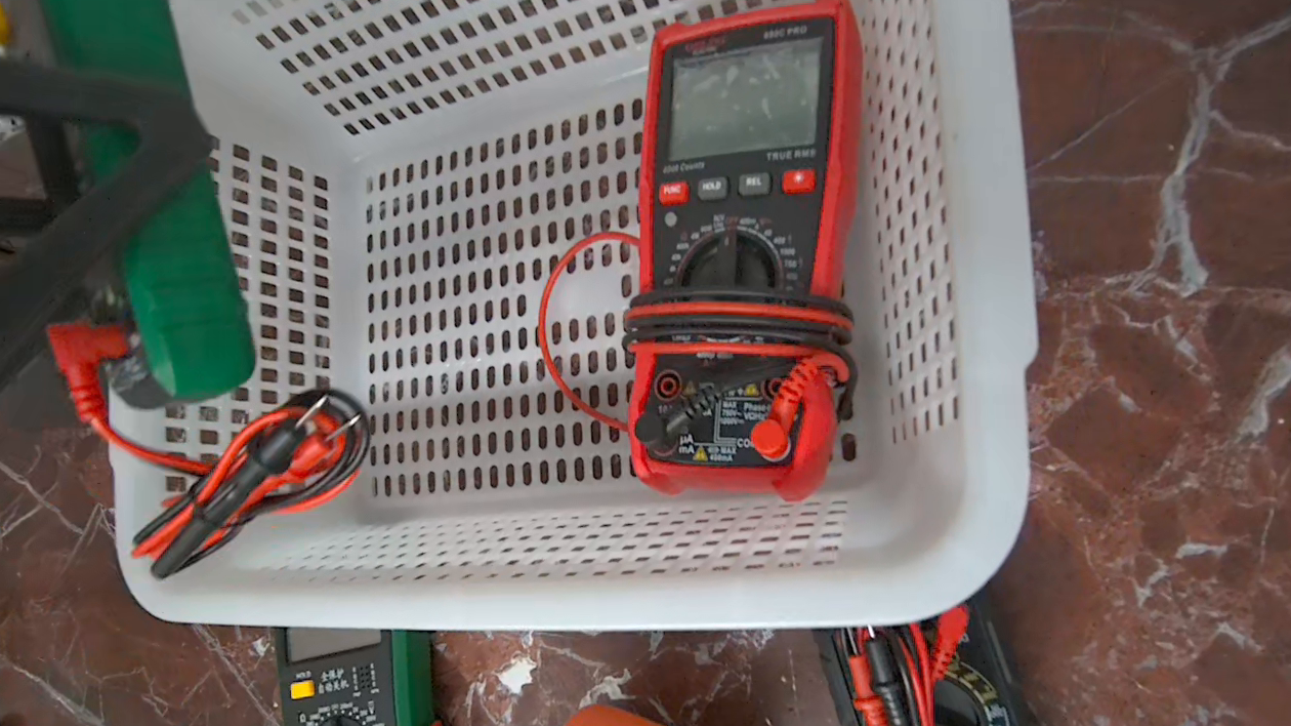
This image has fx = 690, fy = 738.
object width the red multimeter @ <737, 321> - 7.5cm.
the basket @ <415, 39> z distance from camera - 32.3cm.
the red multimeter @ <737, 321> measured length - 16.8cm.
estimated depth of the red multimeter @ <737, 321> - 23.6cm.
